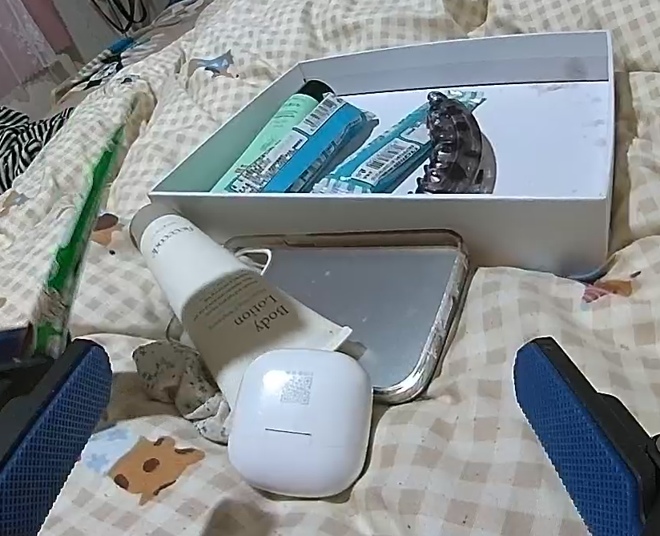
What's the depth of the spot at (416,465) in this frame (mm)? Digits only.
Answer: 132
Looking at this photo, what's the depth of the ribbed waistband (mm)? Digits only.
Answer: not in the image
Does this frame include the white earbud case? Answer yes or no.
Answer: yes
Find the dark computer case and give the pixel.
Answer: no dark computer case visible
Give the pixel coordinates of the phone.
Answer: (370,302)
